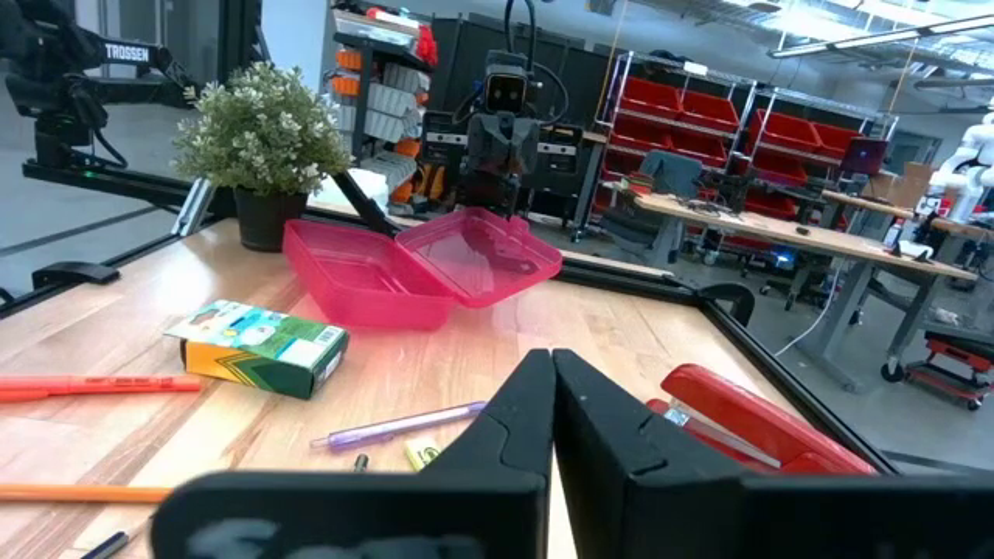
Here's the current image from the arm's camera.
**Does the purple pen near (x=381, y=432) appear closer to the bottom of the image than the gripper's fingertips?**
Yes.

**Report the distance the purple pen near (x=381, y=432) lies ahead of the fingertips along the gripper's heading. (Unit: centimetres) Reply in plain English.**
Measured along the approach axis, the fingertips are short of the purple pen near (x=381, y=432) by 19.8 cm.

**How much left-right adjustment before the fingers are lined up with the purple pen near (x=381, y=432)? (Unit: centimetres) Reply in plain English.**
Lining my fingers up with the purple pen near (x=381, y=432) takes a sideways move of 9.3 cm left.

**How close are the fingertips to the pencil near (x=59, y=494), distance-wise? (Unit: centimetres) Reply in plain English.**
The straight-line distance between the gripper tips and the pencil near (x=59, y=494) is 29.3 cm.

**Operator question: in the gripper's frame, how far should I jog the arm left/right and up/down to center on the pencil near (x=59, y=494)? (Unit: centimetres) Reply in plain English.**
To center the pencil near (x=59, y=494) on the tool axis, the gripper moves 23.6 cm left and 13.8 cm down.

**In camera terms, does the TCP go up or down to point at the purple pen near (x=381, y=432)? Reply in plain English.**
Going by the hand-eye camera, the hand must shift toward the purple pen near (x=381, y=432) down.

